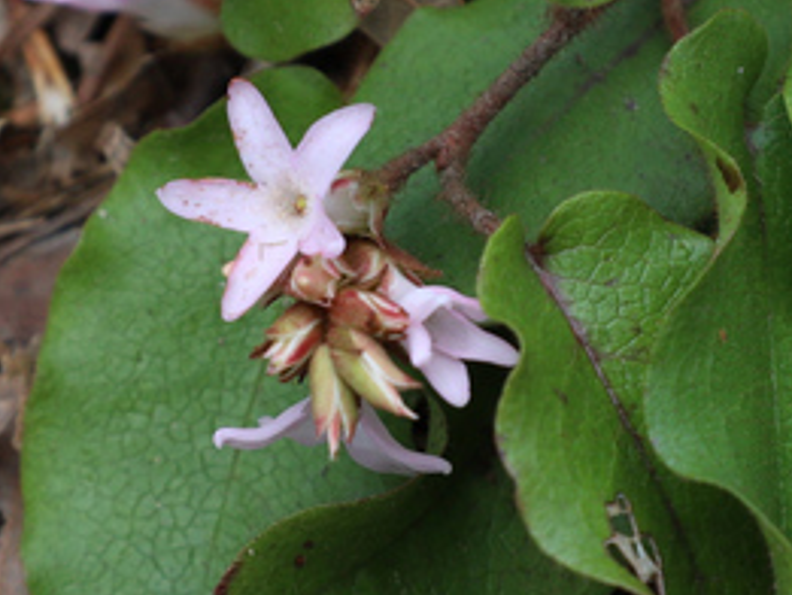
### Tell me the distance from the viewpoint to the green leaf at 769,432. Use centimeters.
It's roughly 13.1 cm from the lens.

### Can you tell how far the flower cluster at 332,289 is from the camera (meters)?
Looks like 0.126 m.

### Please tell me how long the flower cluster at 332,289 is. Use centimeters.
Approximately 2.9 cm.

